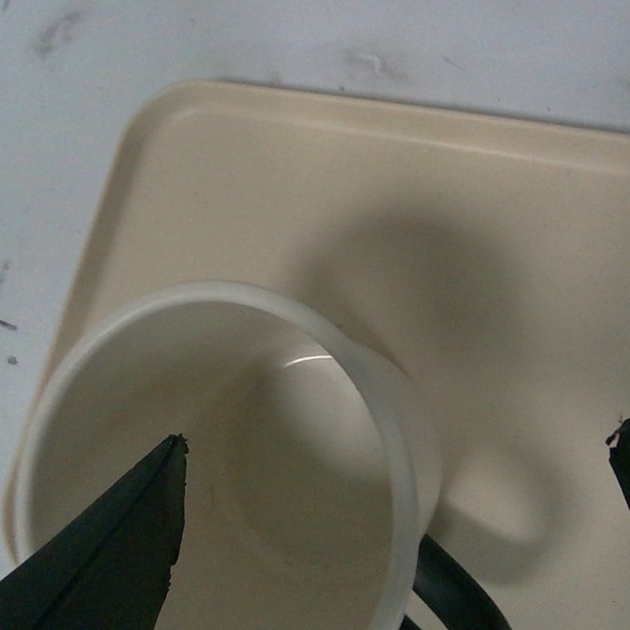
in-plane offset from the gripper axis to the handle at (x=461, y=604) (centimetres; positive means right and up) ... [3, -7]
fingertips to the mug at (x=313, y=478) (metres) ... 0.09
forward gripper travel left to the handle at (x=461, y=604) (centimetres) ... 1
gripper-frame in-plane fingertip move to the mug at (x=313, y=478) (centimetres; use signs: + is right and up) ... [-2, -7]
